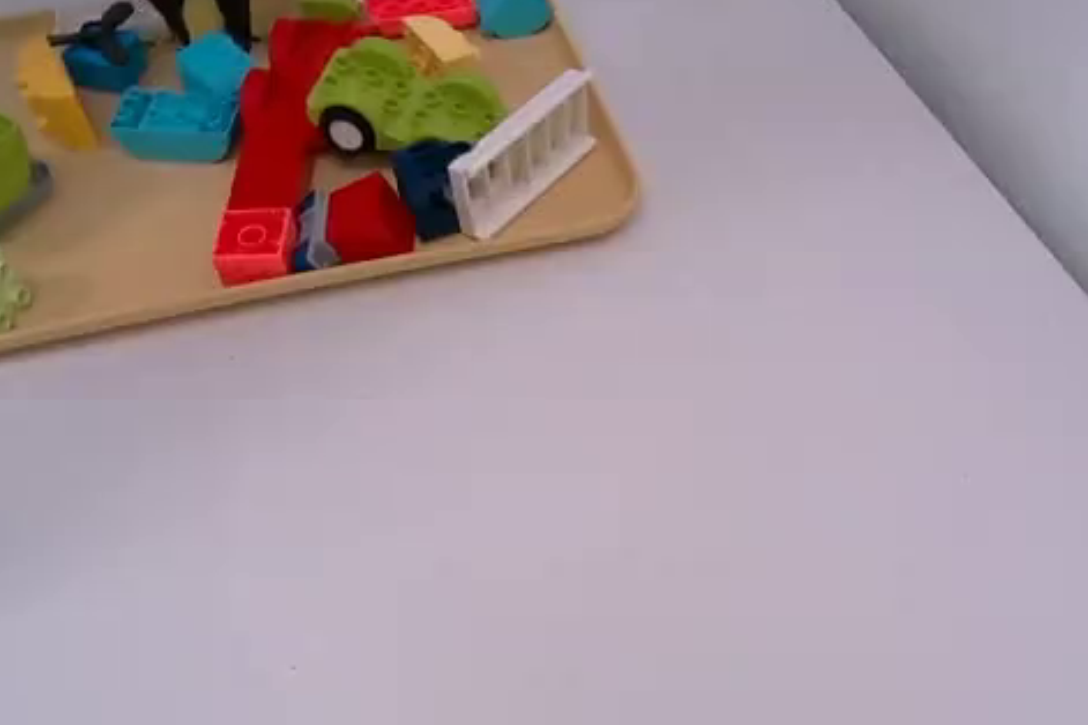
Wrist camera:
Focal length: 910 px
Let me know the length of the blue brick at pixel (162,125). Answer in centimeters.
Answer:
Around 6.3 cm, longest side.
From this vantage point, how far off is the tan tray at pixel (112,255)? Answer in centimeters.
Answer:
Around 44.1 cm.
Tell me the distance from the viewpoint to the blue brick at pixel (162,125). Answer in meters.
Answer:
0.465 m, roughly.
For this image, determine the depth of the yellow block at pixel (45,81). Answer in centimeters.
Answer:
Somewhere near 46.3 cm.
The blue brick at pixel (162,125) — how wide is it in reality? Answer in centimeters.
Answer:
Best guess: 3.6 cm.
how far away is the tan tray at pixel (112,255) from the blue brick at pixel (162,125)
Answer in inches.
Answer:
Roughly 3.1 in.
